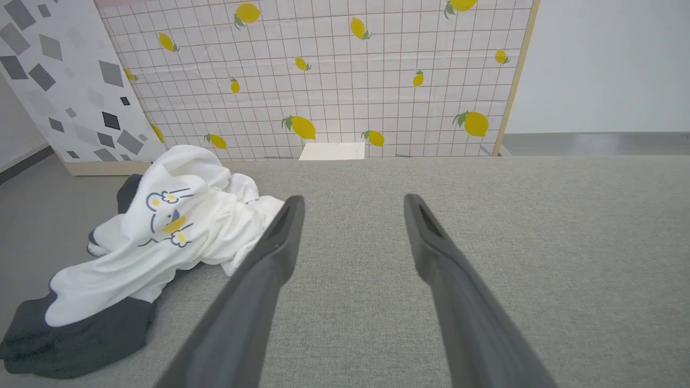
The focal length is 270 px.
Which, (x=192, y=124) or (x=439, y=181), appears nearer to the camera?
(x=439, y=181)

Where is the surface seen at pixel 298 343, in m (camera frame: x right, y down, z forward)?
(-0.036, 0.123, 0.202)

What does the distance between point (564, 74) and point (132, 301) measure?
4.302 ft

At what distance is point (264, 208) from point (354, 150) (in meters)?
0.642

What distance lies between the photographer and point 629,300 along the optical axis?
203 millimetres

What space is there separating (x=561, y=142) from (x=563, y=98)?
0.202 meters

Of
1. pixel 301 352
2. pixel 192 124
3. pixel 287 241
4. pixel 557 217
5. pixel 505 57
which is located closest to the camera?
pixel 287 241

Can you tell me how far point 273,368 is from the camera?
0.621 ft

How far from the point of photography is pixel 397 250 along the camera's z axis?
0.265m

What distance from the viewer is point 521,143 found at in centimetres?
110.0

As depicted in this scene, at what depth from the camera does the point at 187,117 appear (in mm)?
942

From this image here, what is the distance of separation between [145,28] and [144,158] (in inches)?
20.25

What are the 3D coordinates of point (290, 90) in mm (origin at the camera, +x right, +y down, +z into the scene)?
(-177, -310, 861)

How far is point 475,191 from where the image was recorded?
0.338m

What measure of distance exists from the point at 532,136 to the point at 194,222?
1269 mm

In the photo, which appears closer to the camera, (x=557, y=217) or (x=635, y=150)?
(x=557, y=217)

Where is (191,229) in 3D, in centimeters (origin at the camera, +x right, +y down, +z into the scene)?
(-13.5, 3.9, 22.9)

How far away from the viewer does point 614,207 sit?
29.3 centimetres

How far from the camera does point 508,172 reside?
37.5 centimetres

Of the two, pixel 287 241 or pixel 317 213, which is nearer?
pixel 287 241

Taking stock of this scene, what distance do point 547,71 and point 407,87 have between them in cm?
55.6

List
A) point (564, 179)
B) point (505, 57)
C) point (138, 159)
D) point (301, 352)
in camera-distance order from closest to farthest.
point (301, 352) → point (564, 179) → point (505, 57) → point (138, 159)

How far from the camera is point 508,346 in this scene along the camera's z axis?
0.053 m
